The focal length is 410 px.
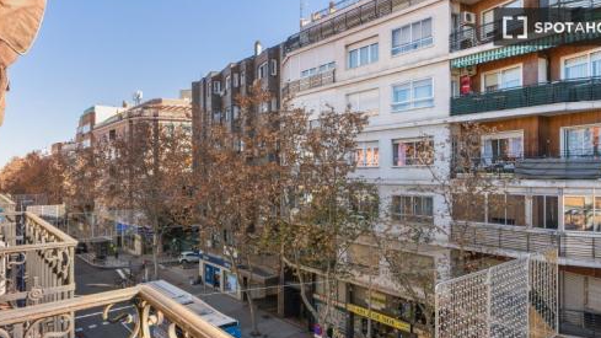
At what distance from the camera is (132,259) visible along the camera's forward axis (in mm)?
37657

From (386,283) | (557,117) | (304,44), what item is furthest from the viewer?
(304,44)

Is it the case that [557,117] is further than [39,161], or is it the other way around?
[39,161]

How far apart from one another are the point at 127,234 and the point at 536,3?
38836 millimetres

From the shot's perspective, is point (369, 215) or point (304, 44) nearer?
point (369, 215)

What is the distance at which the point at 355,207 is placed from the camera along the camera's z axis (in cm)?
1787

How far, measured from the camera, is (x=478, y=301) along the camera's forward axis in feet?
30.9

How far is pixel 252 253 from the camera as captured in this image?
76.0ft

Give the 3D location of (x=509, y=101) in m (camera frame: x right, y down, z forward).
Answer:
(7.49, -2.43, 15.41)

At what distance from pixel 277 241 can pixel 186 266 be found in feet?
61.7

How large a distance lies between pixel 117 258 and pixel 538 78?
35.9m

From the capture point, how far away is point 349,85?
2071cm

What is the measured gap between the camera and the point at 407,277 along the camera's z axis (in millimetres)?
14212

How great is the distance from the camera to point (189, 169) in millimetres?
31514

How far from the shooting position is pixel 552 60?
15.3 meters

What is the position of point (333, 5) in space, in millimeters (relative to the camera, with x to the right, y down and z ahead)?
(1956, -9853, 25260)

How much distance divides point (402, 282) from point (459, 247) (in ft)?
9.06

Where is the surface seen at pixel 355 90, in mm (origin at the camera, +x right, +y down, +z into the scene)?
(2669, -3842, 20482)

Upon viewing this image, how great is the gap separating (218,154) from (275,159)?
5.75 meters

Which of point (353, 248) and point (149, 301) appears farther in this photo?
point (353, 248)

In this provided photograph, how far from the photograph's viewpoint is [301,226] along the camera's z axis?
694 inches

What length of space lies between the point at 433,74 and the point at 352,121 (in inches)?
158

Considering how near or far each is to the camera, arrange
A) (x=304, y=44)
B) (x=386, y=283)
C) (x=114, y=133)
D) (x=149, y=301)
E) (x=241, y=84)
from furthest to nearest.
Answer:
(x=114, y=133) → (x=241, y=84) → (x=304, y=44) → (x=386, y=283) → (x=149, y=301)
